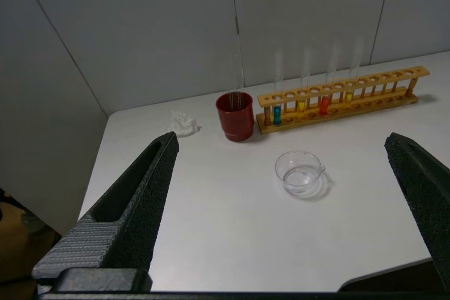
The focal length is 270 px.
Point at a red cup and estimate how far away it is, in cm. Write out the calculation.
Pixel: (234, 102)
Edge pixels: (233, 92), (236, 141)
Span in pixels = √((236 - 233)² + (141 - 92)²) = 49 px
Physical span ≈ 11.1 cm
Distance from the camera = focal length · physical span / span in pixels = 270 · 11.1 / 49 = 61.2 cm
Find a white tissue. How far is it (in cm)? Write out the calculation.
Pixel: (182, 125)
Edge pixels: (170, 120), (196, 132)
Span in pixels = √((196 - 170)² + (132 - 120)²) = 29 px
Physical span ≈ 7.4 cm
Distance from the camera = focal length · physical span / span in pixels = 270 · 7.4 / 29 = 68.9 cm
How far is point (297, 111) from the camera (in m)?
0.650
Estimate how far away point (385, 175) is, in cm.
51.9
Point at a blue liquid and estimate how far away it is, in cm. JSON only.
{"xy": [278, 106], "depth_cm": 60.8}
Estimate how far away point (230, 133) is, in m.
0.606
